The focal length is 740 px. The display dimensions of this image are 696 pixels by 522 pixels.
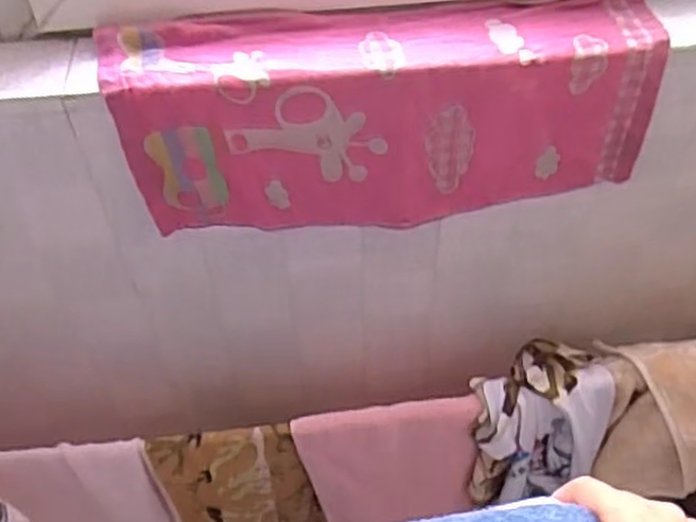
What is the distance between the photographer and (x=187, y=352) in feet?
2.684

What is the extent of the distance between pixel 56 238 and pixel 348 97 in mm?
295

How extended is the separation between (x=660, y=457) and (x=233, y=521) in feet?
1.581

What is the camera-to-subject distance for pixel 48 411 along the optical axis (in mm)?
884

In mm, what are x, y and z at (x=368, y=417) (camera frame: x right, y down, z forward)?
(21, 159, 750)

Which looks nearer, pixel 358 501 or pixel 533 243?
pixel 533 243

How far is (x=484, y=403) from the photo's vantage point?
740 mm

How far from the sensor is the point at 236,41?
1.933ft

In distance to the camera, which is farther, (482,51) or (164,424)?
(164,424)

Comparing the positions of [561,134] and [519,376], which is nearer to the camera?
[561,134]

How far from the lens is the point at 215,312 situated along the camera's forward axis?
772 millimetres

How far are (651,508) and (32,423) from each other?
0.730 m

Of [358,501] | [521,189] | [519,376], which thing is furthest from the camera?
[358,501]

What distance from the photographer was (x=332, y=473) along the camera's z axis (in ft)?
2.629

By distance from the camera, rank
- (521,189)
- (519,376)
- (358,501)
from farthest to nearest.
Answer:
1. (358,501)
2. (519,376)
3. (521,189)

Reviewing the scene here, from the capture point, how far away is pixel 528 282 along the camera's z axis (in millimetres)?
780

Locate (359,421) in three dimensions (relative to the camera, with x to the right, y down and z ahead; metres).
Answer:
(0.012, 0.164, 0.750)

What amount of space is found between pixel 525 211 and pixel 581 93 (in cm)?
13.5

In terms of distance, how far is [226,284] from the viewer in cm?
74.2

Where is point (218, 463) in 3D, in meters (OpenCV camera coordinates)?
(-0.133, 0.208, 0.763)

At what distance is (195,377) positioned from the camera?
2.801 feet

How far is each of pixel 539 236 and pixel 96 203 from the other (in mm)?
413

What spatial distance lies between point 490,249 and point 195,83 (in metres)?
0.333
